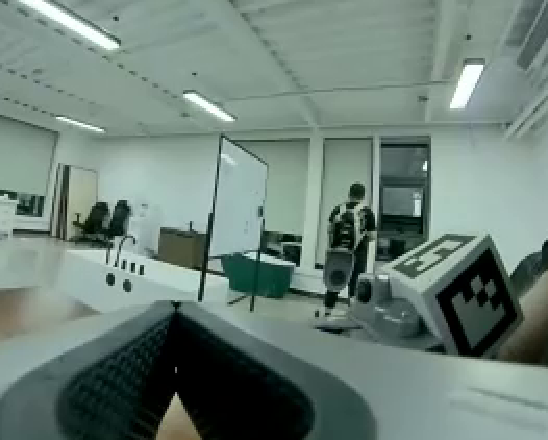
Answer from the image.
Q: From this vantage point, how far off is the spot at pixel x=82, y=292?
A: Its depth is about 2523 mm.
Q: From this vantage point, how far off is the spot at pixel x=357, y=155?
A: Its depth is about 4491 mm.
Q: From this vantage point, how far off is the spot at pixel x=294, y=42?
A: Its depth is about 2759 mm.
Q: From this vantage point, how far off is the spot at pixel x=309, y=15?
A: Its depth is about 2342 mm.
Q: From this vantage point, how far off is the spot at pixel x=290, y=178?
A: Its depth is about 4701 mm.
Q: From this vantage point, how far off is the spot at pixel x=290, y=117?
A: Its depth is about 4547 mm.
